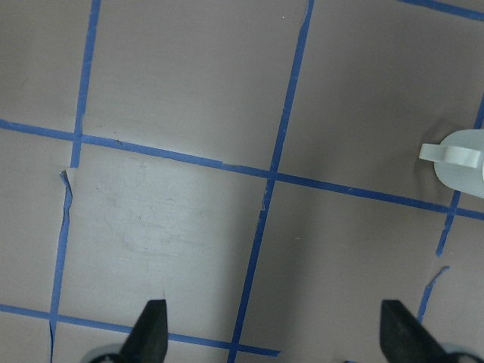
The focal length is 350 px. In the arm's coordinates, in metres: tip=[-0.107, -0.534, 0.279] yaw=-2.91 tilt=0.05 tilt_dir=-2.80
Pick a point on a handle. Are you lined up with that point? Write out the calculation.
Handle: pixel (456, 155)
Spot straight below the gripper: (244, 204)
Offset right in the image: about 0.218 m
Offset up in the image: about 0.058 m
Image right, in the arm's axes = (cos(yaw), sin(yaw)) = (cos(-2.91), sin(-2.91)) = (-0.973, -0.230)
Image up, in the arm's axes = (-sin(yaw), cos(yaw)) = (0.230, -0.973)
Move = offset right * image right + offset up * image up = 0.218 * (-0.973, -0.230) + 0.058 * (0.230, -0.973) = (-0.199, -0.107) m
Target = tip + move = (-0.107, -0.534) + (-0.199, -0.107) = (-0.306, -0.641) m
Distance to move = sqrt((-0.199)^2 + (-0.107)^2) = 0.226 m
Lined up (within 0.02 m)? 0.226 >= 0.02, so no
